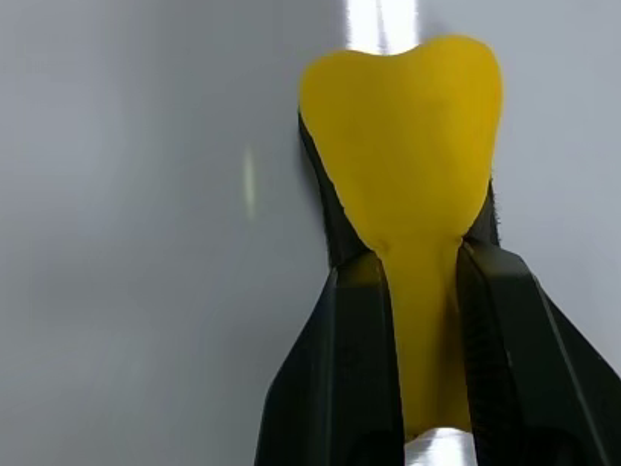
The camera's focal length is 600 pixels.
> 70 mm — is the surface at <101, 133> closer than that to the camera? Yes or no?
no
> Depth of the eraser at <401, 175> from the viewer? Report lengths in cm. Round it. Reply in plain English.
The eraser at <401, 175> sits 10 cm from the camera.
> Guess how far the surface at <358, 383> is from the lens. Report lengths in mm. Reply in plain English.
Looking through the camera, the surface at <358, 383> is about 66 mm away.
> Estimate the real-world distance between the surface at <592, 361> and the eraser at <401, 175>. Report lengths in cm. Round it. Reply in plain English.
The straight-line distance between the surface at <592, 361> and the eraser at <401, 175> is 4 cm.
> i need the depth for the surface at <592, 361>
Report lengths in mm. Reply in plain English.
The range from the camera to the surface at <592, 361> is 68 mm.
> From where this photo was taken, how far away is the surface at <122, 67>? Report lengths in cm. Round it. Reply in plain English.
In this image, the depth of the surface at <122, 67> is roughly 12 cm.
